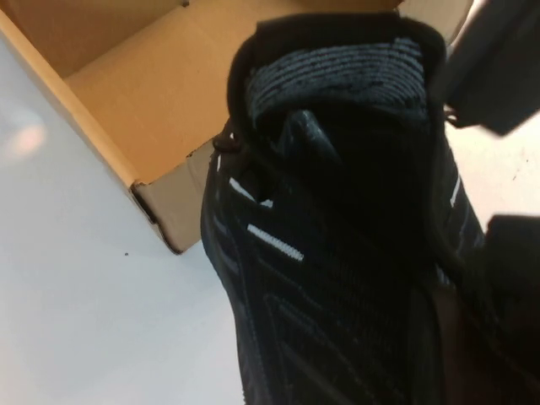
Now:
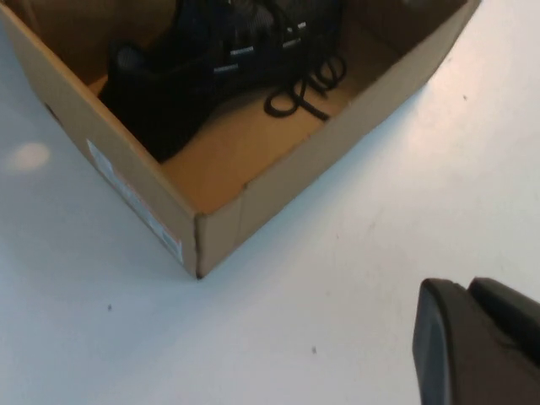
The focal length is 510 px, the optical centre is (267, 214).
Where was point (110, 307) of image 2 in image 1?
[126, 263]
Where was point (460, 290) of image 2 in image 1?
on the gripper
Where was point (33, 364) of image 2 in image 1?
[59, 325]
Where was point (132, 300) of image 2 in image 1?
[147, 254]
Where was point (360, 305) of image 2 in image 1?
hidden
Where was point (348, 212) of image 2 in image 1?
hidden
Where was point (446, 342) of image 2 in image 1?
on the gripper
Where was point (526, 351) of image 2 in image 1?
on the gripper
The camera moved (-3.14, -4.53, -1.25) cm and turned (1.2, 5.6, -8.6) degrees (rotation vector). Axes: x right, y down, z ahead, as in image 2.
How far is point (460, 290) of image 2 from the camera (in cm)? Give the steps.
Match in image 1: it moves with the camera, so can't triangulate
Estimated depth ≈ 10.4 cm
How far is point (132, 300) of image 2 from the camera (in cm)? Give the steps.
Match in image 1: (147, 254)
Lens distortion: small
Without the rotation = (147, 254) rotated by (-1.2, -5.6, 8.6) degrees = (87, 243)
Disparity in y = 243 - 300 = -57 px
Pixels from centre = 243 - 214 = 29 px
Depth = (focal length * move down - pixels from centre * move ahead) / disparity = (510 * (-4.53) - 29 * (-1.25)) / (-57) = (-2310.3 - (-36.25)) / (-57) = -2274.05 / (-57) = 39.9 cm
